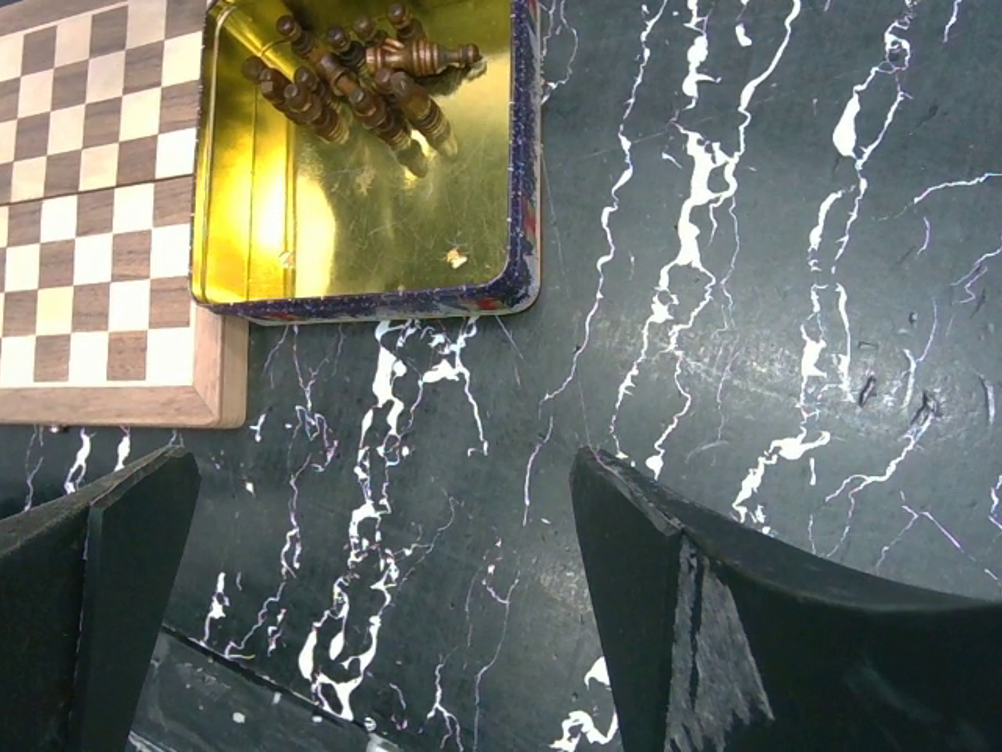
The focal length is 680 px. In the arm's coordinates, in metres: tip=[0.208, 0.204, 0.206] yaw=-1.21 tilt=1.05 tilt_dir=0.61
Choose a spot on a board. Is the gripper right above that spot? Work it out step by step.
Board: at (55, 332)
Going straight down, the gripper lands at: (556, 464)
Error right in the picture ≈ -0.301 m
Error up in the picture ≈ 0.084 m
Picture right, in the arm's axes = (cos(yaw), sin(yaw)) = (cos(-1.21), sin(-1.21)) = (0.353, -0.936)
Picture up, in the arm's axes = (-sin(yaw), cos(yaw)) = (0.936, 0.353)
Move = error right × picture right + error up × picture up = -0.301 × (0.353, -0.936) + 0.084 × (0.936, 0.353) = (-0.028, 0.311) m
Target = tip + move = (0.208, 0.204) + (-0.028, 0.311) = (0.180, 0.515) m
Distance to move = √((-0.028)² + 0.311²) = 0.312 m
Lined up (within 0.02 m)? 0.312 ≥ 0.02, so no
